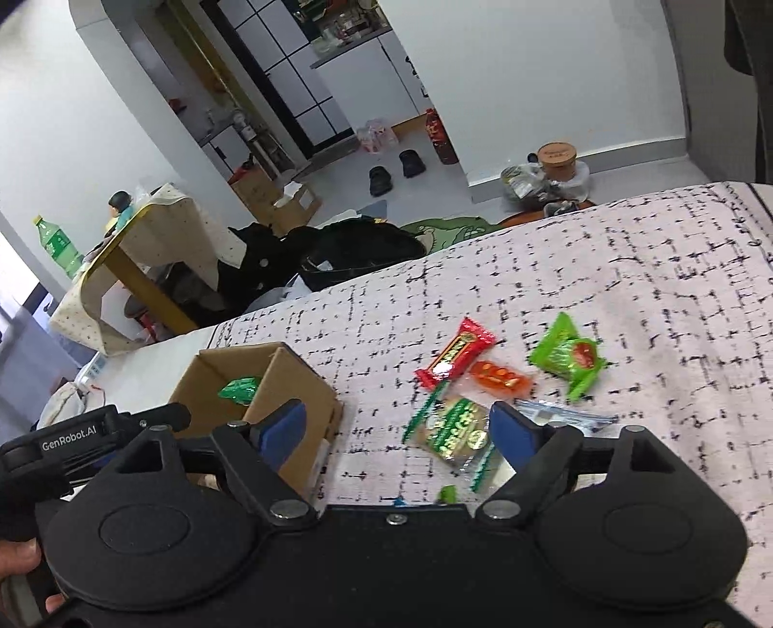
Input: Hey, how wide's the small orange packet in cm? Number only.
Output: 2.4
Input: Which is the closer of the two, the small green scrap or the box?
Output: small green scrap
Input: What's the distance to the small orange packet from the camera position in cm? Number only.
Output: 25.4
